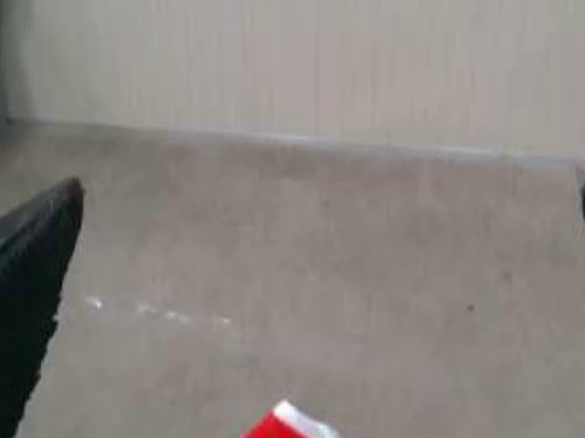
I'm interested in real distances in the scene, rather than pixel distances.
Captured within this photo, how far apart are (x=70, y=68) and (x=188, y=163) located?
1.034 feet

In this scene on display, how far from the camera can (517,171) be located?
1059mm

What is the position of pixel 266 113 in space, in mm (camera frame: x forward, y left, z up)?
(1139, 52, 159)

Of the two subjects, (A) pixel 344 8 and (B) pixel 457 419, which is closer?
(B) pixel 457 419

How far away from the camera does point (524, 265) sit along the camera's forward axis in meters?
0.847

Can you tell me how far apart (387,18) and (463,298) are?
418 mm

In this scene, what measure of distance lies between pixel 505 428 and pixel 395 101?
1.841 ft

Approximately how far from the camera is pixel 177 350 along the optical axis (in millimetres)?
722

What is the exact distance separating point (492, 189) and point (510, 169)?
0.276ft

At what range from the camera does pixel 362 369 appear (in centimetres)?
69.8

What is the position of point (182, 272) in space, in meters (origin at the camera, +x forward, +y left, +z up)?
(0.840, 0.162, -0.059)

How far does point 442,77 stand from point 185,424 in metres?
0.672

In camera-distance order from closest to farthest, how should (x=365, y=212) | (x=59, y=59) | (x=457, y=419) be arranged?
(x=457, y=419) < (x=365, y=212) < (x=59, y=59)

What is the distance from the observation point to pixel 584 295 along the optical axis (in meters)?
0.796

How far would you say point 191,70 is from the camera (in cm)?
112.4

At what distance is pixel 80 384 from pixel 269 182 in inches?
17.97

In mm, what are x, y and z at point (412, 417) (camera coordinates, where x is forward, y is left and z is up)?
(644, -133, -166)

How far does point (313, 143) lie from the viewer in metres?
1.139

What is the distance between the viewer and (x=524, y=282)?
819 millimetres

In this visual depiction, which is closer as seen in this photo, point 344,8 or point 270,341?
point 270,341

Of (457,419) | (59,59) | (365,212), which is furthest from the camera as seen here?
(59,59)

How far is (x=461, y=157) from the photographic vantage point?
3.601 ft

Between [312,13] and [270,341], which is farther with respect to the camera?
[312,13]
